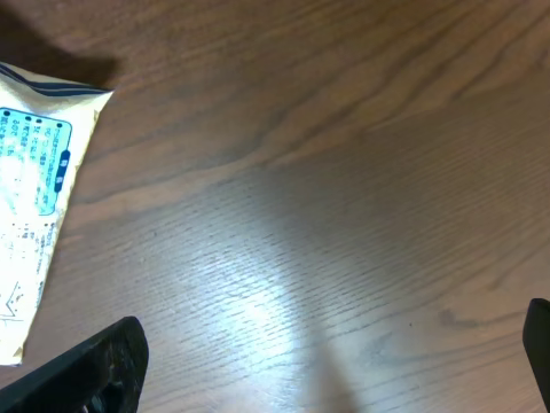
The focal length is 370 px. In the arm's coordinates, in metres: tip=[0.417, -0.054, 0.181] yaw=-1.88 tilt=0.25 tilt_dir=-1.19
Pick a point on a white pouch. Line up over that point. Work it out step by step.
White pouch: pixel (28, 110)
Going straight down, the gripper lands at: (277, 185)
Error right in the image ≈ -0.133 m
Error up in the image ≈ 0.054 m
Image right, in the arm's axes = (cos(yaw), sin(yaw)) = (cos(-1.88), sin(-1.88)) = (-0.304, -0.953)
Image up, in the arm's axes = (-sin(yaw), cos(yaw)) = (0.953, -0.304)
Move = error right · image right + error up · image up = -0.133 · (-0.304, -0.953) + 0.054 · (0.953, -0.304) = (0.092, 0.110) m
Target = tip + move = (0.417, -0.054) + (0.092, 0.110) = (0.509, 0.056) m
Distance to move = √(0.092² + 0.110²) = 0.143 m
Lined up before the move (within 0.02 m)? 0.143 ≥ 0.02, so no
